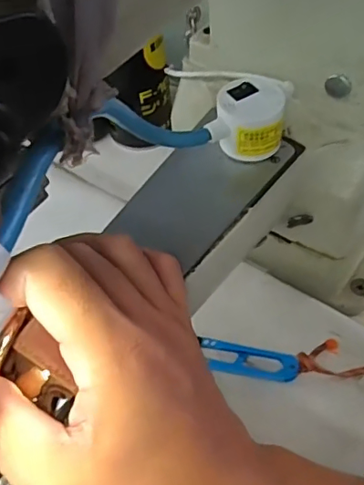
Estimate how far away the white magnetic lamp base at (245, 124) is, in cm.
29.7
